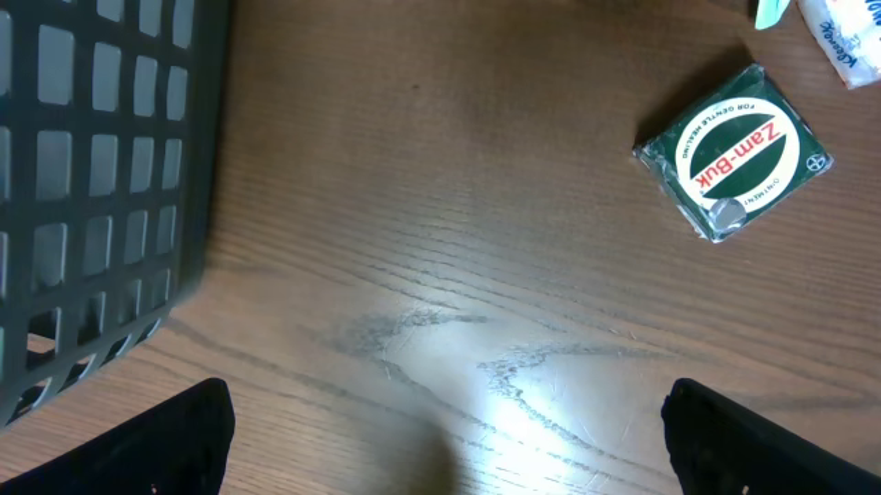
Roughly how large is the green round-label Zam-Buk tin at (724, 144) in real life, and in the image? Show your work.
Actual size ≈ 6.3 cm
Endpoints: (694, 104), (771, 206)
Size in pixels = √((771 - 694)² + (206 - 104)²) = 128 px
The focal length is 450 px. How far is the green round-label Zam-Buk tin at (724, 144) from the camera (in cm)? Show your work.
Depth = focal length × actual size / size in pixels = 450 × 6.3 / 128 = 22.1 cm
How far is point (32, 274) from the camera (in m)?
0.164
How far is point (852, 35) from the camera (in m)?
0.199
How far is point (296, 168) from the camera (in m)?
0.280
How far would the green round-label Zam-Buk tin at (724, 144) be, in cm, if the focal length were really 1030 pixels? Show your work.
Depth = focal length × actual size / size in pixels = 1030 × 6.3 / 128 = 50.7 cm
